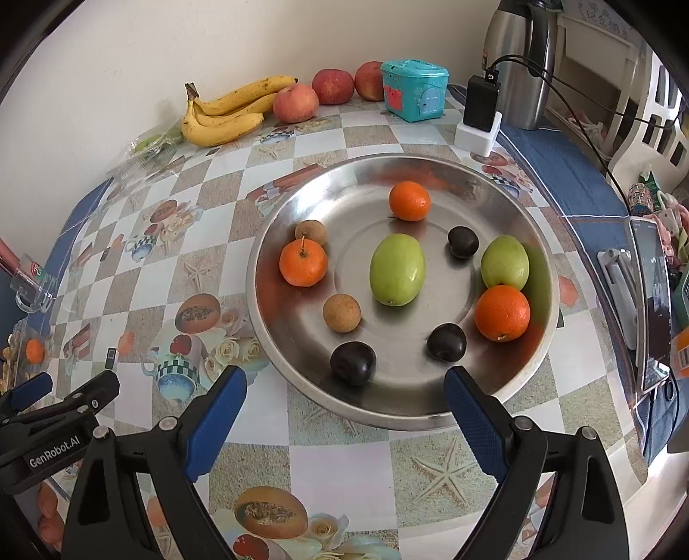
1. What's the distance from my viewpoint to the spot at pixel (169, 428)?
Estimated at 64 mm.
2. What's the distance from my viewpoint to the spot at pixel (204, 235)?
Estimated at 254 mm.
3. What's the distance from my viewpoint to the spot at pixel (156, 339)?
Estimated at 203 mm.
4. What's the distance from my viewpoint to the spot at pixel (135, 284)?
Estimated at 242 mm.
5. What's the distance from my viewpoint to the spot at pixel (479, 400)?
Estimated at 80 mm.
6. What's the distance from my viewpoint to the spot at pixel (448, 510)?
Estimated at 116 mm.
